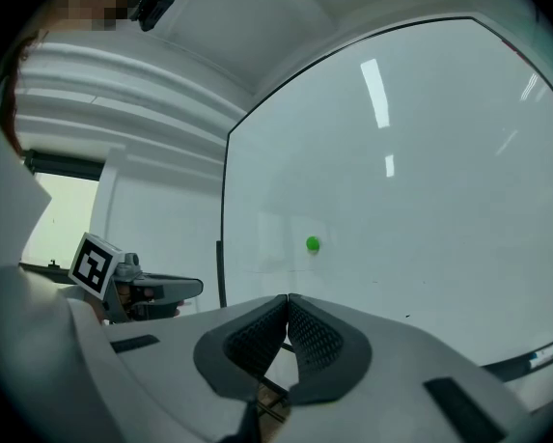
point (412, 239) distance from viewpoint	0.180 meters
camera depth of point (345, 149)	0.275 meters
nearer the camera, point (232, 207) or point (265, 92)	Point (232, 207)
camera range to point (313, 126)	0.341 meters
